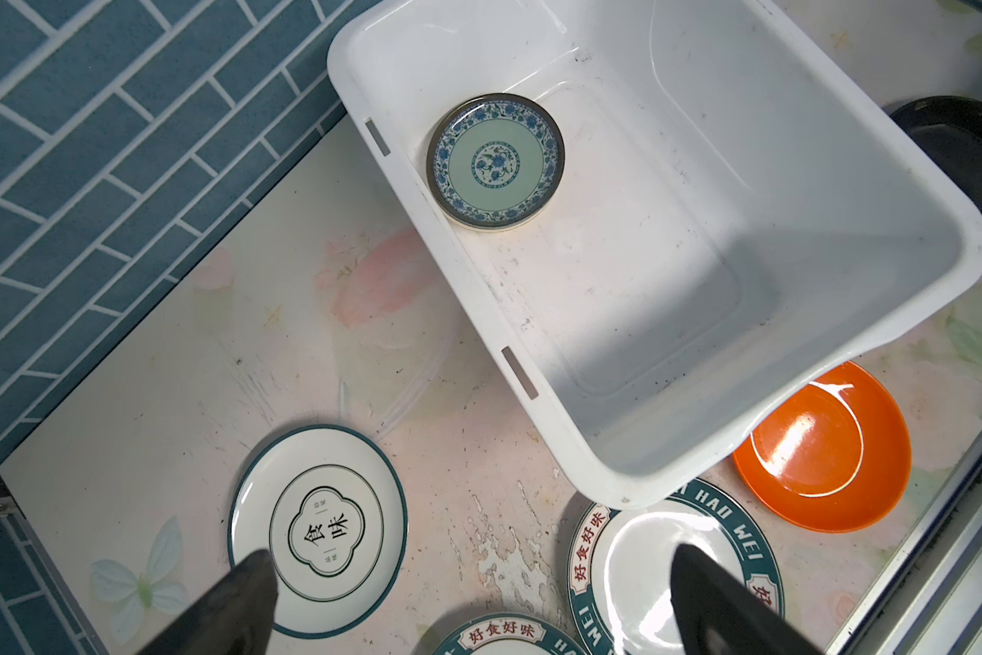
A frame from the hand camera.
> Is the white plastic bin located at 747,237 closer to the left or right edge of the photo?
right
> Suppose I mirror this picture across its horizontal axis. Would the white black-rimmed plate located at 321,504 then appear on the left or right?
left
